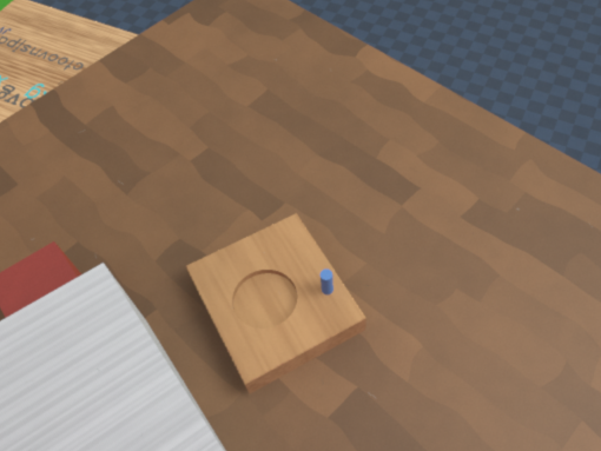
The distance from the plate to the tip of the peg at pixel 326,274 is 0.7 inches.
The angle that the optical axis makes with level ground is 56 deg.
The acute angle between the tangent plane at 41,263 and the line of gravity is 90 deg.
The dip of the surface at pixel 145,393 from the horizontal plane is 27 deg.
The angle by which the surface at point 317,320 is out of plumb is 90 deg.
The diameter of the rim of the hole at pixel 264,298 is 1.3 inches.
